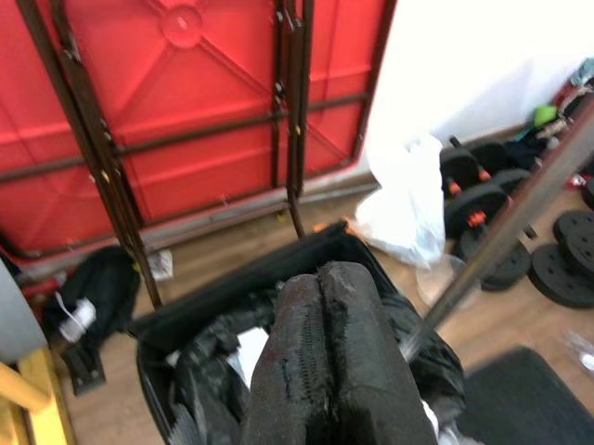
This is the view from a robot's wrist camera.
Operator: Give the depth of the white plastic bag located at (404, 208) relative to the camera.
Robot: approx. 99.0 cm
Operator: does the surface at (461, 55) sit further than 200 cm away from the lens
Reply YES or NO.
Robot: NO
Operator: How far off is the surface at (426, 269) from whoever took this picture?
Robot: approx. 102.5 cm
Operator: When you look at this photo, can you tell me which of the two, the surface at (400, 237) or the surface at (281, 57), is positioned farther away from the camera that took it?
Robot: the surface at (400, 237)
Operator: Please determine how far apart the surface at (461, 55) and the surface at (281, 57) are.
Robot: approx. 60.5 cm
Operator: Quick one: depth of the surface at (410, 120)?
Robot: approx. 111.0 cm
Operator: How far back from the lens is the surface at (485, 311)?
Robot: approx. 97.5 cm
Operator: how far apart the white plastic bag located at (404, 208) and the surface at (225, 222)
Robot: approx. 46.2 cm
